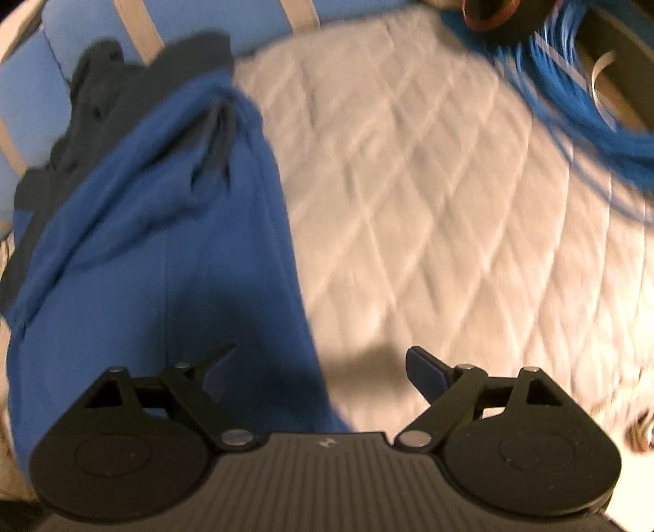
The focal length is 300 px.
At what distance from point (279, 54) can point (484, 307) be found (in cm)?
38.0

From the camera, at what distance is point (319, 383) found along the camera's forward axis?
185 mm

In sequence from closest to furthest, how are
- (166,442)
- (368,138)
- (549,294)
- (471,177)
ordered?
(166,442)
(549,294)
(471,177)
(368,138)

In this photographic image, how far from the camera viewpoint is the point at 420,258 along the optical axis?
195mm

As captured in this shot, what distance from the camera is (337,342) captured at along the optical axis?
19.3cm

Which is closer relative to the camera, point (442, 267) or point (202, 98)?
point (442, 267)

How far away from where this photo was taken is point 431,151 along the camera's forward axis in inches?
8.69

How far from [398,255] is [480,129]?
148 mm

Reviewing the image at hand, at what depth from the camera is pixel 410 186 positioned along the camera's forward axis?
0.215 m

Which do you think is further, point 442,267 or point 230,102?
point 230,102

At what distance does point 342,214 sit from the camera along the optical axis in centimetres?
22.4

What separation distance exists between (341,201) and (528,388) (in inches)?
7.52

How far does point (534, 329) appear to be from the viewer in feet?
0.527

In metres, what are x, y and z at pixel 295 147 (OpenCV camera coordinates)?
(-0.025, -0.124, 0.266)

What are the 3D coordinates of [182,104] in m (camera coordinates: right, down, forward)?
(-0.139, -0.172, 0.238)

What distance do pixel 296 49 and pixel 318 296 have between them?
329mm

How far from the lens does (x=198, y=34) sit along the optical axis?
270mm

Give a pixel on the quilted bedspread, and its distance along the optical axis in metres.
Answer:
[429,184], 0.211 metres
